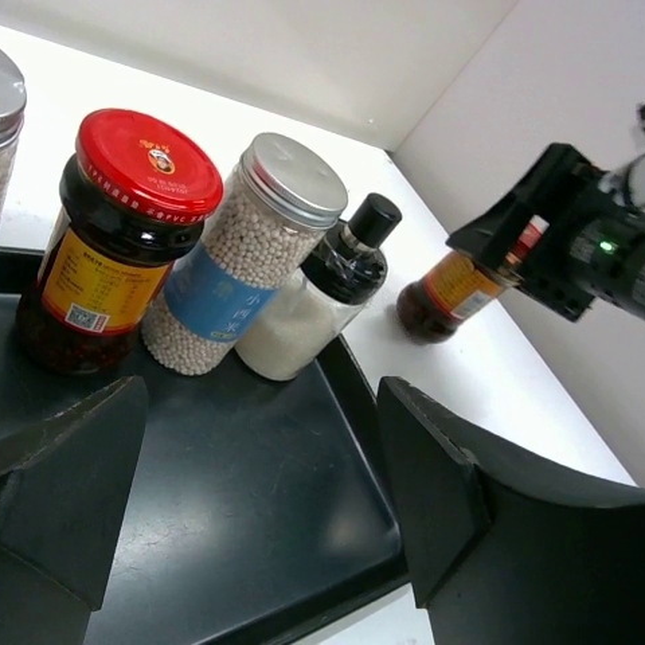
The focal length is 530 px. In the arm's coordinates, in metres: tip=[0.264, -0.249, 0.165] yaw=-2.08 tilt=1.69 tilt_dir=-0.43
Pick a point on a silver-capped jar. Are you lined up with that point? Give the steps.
Silver-capped jar: at (284, 198)
Going straight down, the gripper lands at: (91, 574)
Gap right in the image ≈ 0.011 m
Gap up in the image ≈ 0.123 m
Image right, in the arm's axes = (cos(yaw), sin(yaw)) = (cos(-2.08), sin(-2.08)) = (-0.487, -0.873)
Image up, in the arm's axes = (-sin(yaw), cos(yaw)) = (0.873, -0.487)
Move = gap right * image right + gap up * image up = 0.011 * (-0.487, -0.873) + 0.123 * (0.873, -0.487) = (0.102, -0.070) m
Goal = tip + move = (0.264, -0.249) + (0.102, -0.070) = (0.366, -0.319) m
Distance to move = sqrt(0.102^2 + (-0.070)^2) = 0.124 m
Lined up (within 0.02 m)? 0.124 >= 0.02, so no
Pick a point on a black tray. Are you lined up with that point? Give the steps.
Black tray: at (261, 531)
Going straight down, the gripper lands at: (91, 574)
Gap right in the image ≈ 0.087 m
Gap up in the image ≈ 0.043 m
Image right, in the arm's axes = (cos(yaw), sin(yaw)) = (cos(-2.08), sin(-2.08)) = (-0.487, -0.873)
Image up, in the arm's axes = (-sin(yaw), cos(yaw)) = (0.873, -0.487)
Move = gap right * image right + gap up * image up = 0.087 * (-0.487, -0.873) + 0.043 * (0.873, -0.487) = (-0.005, -0.097) m
Goal = tip + move = (0.264, -0.249) + (-0.005, -0.097) = (0.259, -0.346) m
Distance to move = sqrt((-0.005)^2 + (-0.097)^2) = 0.097 m
Lined up (within 0.02 m)? 0.097 >= 0.02, so no
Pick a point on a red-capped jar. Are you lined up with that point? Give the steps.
Red-capped jar: at (141, 188)
Going straight down, the gripper lands at: (91, 574)
Gap right in the image ≈ -0.049 m, ignoring height (the point only appears right of the landing spot because of the viewpoint)
Gap up in the image ≈ 0.092 m
Image right, in the arm's axes = (cos(yaw), sin(yaw)) = (cos(-2.08), sin(-2.08)) = (-0.487, -0.873)
Image up, in the arm's axes = (-sin(yaw), cos(yaw)) = (0.873, -0.487)
Move = gap right * image right + gap up * image up = -0.049 * (-0.487, -0.873) + 0.092 * (0.873, -0.487) = (0.104, -0.002) m
Goal = tip + move = (0.264, -0.249) + (0.104, -0.002) = (0.368, -0.251) m
Distance to move = sqrt(0.104^2 + (-0.002)^2) = 0.104 m
Lined up (within 0.02 m)? 0.104 >= 0.02, so no
